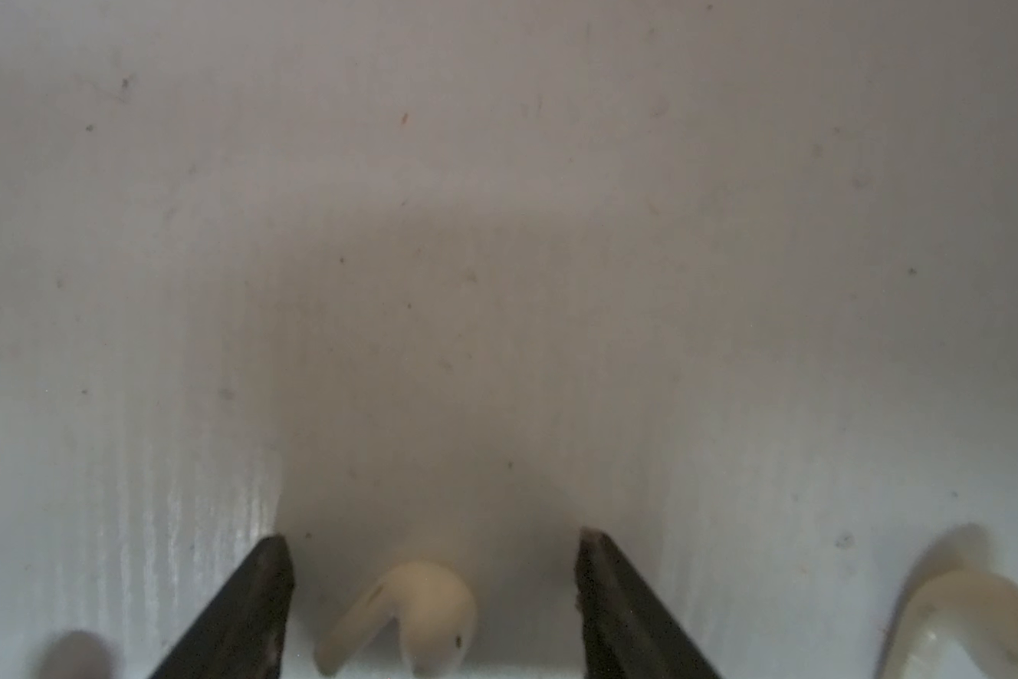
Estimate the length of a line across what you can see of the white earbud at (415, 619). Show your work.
Physical size ≈ 2.6 cm
Endpoints: (341, 616), (477, 622)
Apparent size = sqrt((477 - 341)^2 + (622 - 616)^2) = 136 px
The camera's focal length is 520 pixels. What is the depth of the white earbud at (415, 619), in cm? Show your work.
Distance from the camera = focal length * physical size / apparent size = 520 * 2.6 / 136 = 9.9 cm
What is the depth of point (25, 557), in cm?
9.5
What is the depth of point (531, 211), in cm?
9.3
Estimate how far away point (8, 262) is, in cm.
9.0
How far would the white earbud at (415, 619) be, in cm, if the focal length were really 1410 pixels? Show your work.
Distance from the camera = focal length * physical size / apparent size = 1410 * 2.6 / 136 = 27.0 cm
